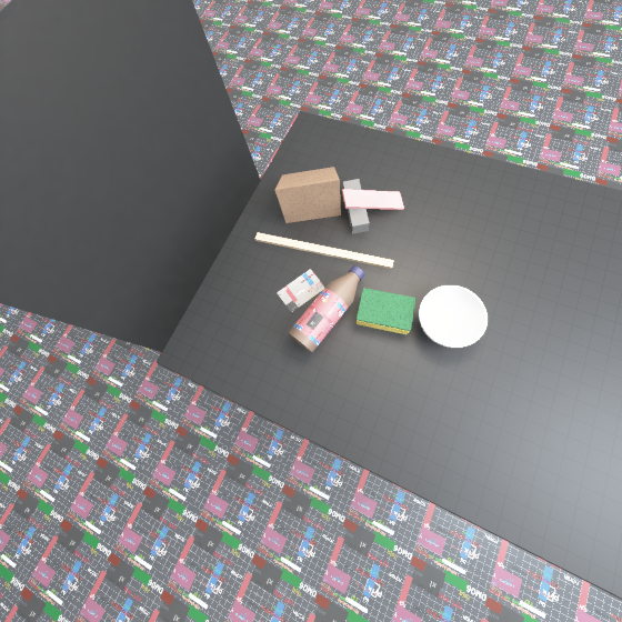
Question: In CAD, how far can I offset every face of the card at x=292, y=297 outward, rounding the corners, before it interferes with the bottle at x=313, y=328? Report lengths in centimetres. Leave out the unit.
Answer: 1.9

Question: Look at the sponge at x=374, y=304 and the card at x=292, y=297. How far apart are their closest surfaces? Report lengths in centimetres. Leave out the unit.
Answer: 7.5

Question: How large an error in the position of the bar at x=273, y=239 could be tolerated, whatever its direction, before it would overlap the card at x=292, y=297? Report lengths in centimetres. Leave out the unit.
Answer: 3.9

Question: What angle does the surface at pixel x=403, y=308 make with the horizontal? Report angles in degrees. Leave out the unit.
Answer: 0

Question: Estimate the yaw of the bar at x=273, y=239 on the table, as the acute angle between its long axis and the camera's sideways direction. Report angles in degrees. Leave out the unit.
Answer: 16

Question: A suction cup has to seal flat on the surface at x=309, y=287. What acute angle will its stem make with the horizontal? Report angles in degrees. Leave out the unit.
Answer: 90

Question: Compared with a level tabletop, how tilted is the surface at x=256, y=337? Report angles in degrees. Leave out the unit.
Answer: 0

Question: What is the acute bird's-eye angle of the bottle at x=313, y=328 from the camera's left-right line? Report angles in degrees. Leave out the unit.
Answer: 51

